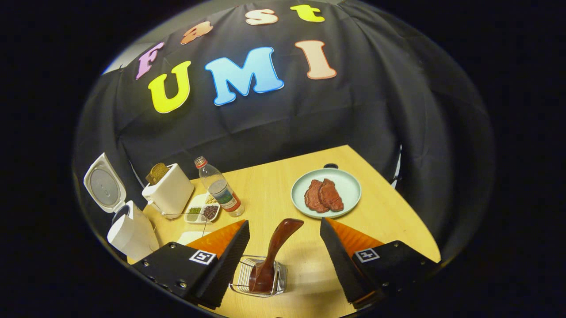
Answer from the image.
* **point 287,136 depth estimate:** 69.6 cm
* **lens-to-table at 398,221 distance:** 23.4 cm
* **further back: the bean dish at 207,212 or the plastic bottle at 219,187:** the bean dish
